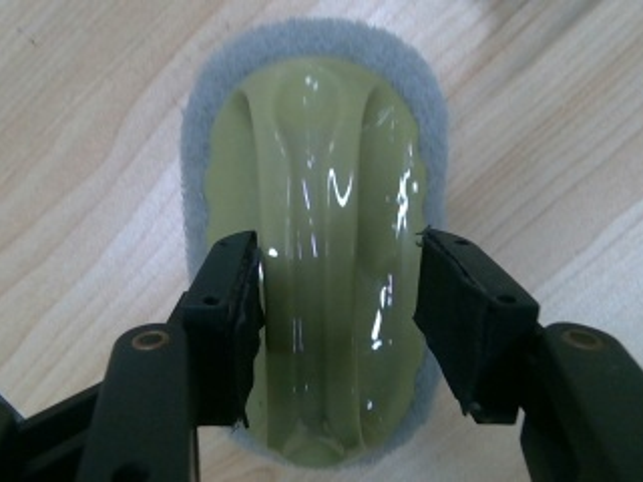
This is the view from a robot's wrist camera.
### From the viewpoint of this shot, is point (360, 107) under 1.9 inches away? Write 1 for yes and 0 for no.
0

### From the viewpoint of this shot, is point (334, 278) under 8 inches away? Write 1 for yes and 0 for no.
1

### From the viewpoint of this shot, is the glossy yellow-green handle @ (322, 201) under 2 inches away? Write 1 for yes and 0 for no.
0

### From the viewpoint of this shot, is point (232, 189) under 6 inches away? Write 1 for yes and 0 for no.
1

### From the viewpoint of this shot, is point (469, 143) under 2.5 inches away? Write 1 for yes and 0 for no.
0

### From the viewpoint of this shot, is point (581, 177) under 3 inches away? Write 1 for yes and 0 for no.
0

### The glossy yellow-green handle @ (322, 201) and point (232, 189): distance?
About 1.5 inches

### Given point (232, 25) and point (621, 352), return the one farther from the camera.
Point (232, 25)

